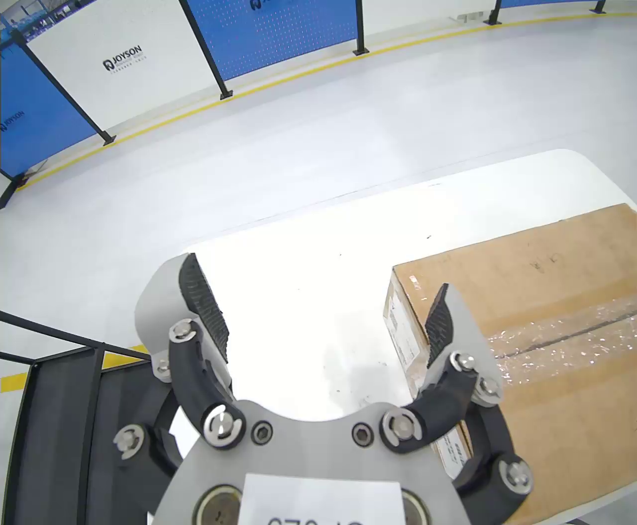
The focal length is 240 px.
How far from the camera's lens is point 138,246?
1.554 m

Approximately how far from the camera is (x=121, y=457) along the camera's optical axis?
2.44 inches

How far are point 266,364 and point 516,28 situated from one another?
375.8 cm

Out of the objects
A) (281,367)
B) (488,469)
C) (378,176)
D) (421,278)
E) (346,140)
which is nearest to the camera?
(488,469)

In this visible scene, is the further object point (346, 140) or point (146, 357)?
point (346, 140)

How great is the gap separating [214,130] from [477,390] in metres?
2.587

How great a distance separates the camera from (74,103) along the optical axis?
2066mm

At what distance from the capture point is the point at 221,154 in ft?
6.227

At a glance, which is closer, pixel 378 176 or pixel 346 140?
pixel 378 176

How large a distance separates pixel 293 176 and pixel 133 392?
58.11 inches

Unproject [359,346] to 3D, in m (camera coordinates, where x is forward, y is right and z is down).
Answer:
(0.395, 0.083, 0.131)

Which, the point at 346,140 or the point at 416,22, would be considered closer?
the point at 346,140

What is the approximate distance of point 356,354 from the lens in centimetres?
39.0

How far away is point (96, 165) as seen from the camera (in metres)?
2.304

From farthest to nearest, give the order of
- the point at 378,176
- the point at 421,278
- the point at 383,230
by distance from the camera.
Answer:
the point at 378,176
the point at 383,230
the point at 421,278

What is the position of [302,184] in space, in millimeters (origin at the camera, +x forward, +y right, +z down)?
(1533, -43, -540)

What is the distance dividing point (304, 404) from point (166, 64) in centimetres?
301.2

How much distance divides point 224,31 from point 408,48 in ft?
5.636

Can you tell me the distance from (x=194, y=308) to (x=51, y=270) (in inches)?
95.56

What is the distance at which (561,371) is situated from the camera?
0.201m

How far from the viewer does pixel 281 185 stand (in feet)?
5.164

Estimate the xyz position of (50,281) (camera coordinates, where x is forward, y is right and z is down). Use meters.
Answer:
(1.577, -1.857, 0.095)

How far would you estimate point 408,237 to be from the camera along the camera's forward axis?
1.576 feet
